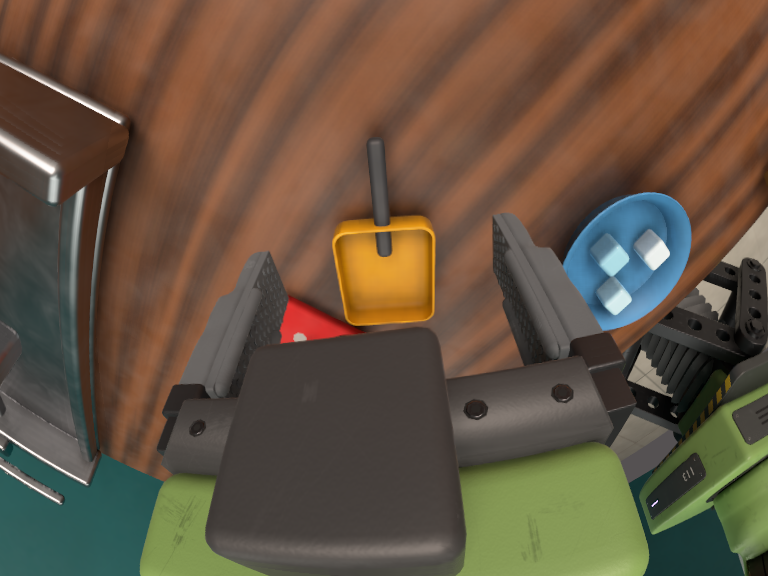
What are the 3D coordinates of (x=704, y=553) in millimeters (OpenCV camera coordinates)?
(2842, 2354, 1737)

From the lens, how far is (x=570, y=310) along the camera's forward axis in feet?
0.307

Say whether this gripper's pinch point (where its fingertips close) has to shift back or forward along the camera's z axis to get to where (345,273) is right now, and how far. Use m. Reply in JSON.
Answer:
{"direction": "forward", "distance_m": 0.125}

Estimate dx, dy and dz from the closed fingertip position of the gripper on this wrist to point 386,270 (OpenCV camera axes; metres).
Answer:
(0.002, -0.001, 0.127)

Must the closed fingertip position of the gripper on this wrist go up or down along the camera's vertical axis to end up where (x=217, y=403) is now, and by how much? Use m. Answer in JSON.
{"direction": "down", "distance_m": 0.040}

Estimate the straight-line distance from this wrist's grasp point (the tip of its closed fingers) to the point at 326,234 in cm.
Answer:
11.9

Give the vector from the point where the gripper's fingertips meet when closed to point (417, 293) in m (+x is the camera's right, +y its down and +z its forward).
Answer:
(0.028, 0.017, 0.141)

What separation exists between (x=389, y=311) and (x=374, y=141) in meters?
0.142

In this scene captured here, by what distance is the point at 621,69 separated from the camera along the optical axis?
18.5cm

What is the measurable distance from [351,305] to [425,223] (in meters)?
0.098

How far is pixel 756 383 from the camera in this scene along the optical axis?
28.1cm

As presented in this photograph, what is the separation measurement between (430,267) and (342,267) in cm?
6.6

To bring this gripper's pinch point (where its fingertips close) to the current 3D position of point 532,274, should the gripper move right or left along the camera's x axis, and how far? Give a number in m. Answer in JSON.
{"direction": "right", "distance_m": 0.047}

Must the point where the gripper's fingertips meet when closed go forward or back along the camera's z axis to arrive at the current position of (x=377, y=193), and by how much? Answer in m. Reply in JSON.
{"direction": "forward", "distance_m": 0.071}

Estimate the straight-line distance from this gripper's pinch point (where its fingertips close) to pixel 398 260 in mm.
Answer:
122

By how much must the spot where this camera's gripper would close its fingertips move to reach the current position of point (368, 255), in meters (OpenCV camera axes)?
(-0.011, -0.012, 0.118)

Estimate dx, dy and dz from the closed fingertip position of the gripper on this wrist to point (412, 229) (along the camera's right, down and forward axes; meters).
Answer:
(0.019, -0.026, 0.083)

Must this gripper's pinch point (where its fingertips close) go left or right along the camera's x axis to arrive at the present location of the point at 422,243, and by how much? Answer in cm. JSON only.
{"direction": "right", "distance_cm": 2.9}

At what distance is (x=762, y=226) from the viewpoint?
1.052 metres

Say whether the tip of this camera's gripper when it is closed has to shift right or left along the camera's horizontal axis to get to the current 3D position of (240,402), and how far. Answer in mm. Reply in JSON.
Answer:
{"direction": "left", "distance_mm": 21}
